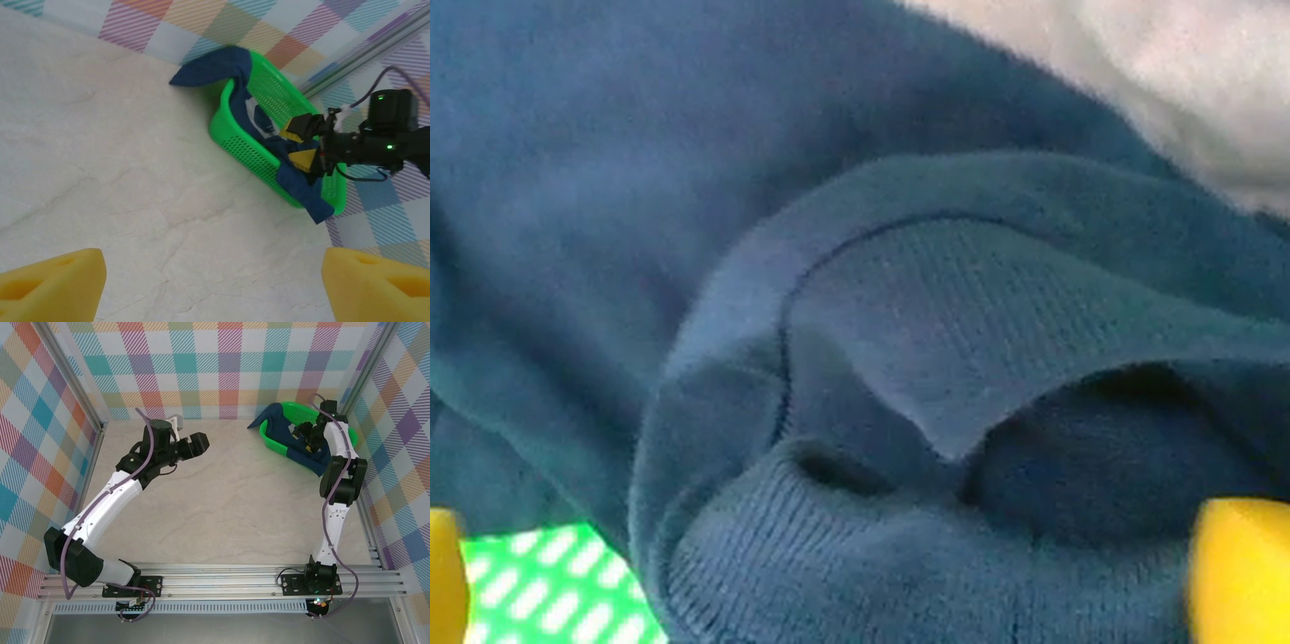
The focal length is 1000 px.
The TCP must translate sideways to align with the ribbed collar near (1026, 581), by 1.9 cm to the right.
